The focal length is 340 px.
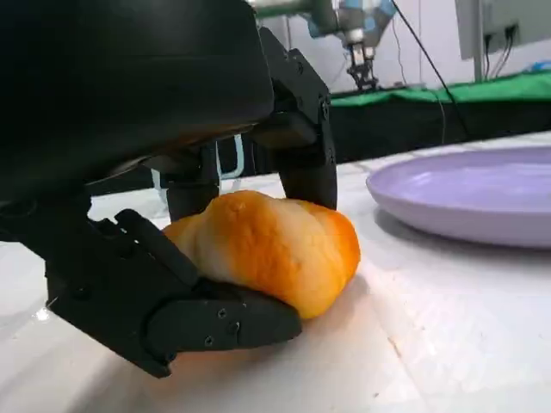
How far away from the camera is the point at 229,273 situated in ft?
0.350

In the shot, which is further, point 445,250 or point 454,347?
point 445,250

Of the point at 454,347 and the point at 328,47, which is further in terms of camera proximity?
the point at 328,47

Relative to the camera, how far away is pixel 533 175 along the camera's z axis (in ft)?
0.890

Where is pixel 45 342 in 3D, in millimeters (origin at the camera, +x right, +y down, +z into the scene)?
(-97, 56, 138)

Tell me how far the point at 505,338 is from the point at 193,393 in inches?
3.85

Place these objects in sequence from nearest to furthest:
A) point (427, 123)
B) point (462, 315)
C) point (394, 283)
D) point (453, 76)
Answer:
1. point (462, 315)
2. point (394, 283)
3. point (427, 123)
4. point (453, 76)

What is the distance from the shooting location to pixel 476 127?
778 mm

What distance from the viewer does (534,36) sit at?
1105 millimetres

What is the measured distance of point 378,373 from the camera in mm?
98

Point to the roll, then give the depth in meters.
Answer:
[268, 245], 0.111 meters

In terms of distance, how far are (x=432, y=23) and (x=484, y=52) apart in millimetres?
770

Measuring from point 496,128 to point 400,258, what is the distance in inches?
30.56

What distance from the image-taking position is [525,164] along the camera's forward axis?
0.933 ft

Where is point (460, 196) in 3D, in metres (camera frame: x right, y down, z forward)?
(0.136, -0.009, 0.256)

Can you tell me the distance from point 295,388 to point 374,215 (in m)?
0.174

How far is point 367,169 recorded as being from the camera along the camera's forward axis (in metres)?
0.452

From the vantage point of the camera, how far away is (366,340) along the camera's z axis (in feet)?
0.375

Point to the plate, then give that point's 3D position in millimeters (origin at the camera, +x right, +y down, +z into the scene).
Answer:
(465, 194), at (142, -11, 258)
